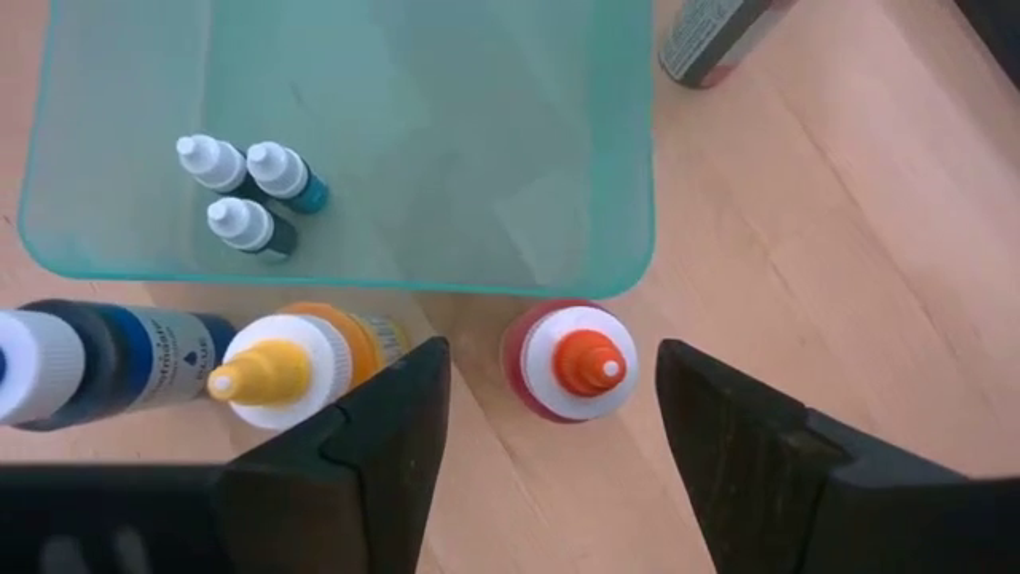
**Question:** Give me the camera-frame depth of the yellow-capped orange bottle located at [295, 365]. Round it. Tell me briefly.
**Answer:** It's 11 cm away.

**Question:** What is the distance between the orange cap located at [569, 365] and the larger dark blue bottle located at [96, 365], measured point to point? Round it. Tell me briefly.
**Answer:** It's about 12 cm.

